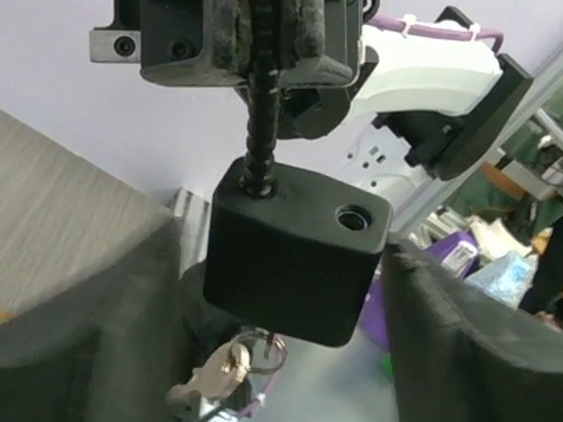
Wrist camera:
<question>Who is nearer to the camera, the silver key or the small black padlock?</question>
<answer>the small black padlock</answer>
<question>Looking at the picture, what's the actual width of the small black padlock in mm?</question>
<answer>~31 millimeters</answer>
